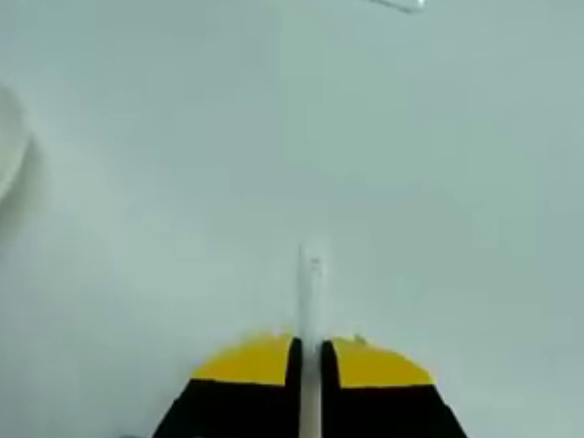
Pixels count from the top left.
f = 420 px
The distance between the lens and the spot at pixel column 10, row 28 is 295 millimetres.
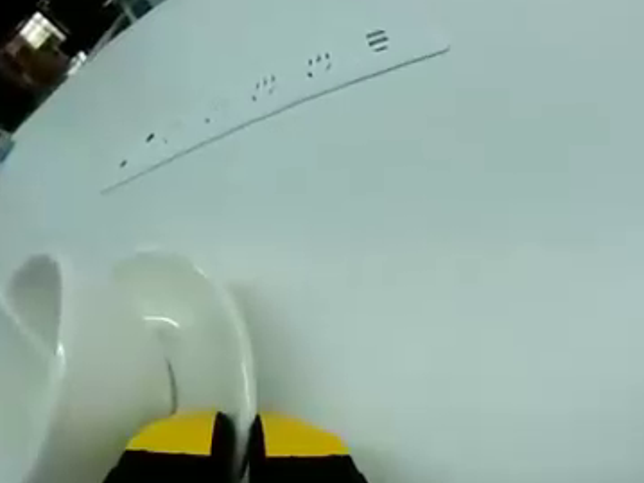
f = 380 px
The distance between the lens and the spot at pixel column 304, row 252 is 165 millimetres.
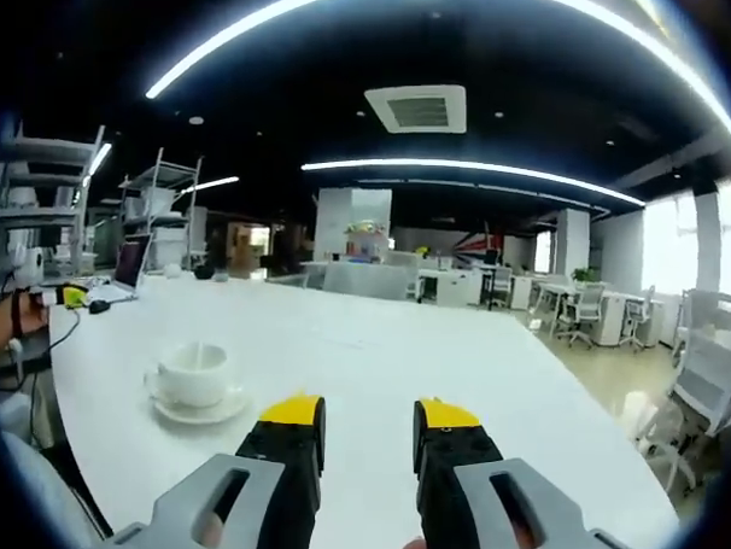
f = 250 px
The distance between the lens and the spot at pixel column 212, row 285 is 1136 millimetres.
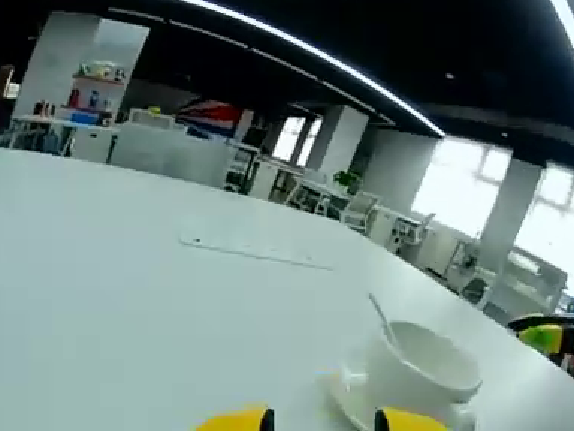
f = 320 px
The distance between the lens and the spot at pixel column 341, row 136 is 6316 millimetres.
